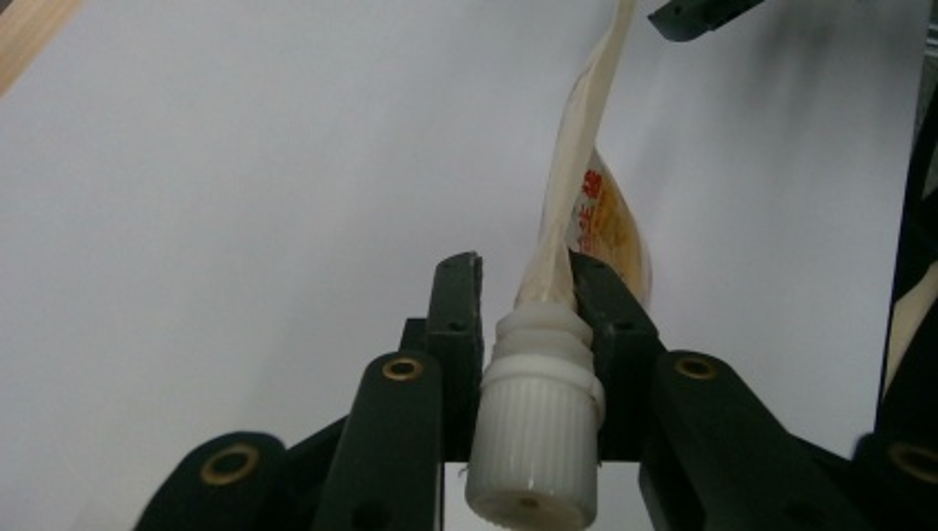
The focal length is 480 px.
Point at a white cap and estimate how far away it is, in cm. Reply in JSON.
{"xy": [532, 463], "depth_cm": 6.9}
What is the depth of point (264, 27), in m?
0.297
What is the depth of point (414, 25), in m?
0.288
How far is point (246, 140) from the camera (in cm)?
26.9
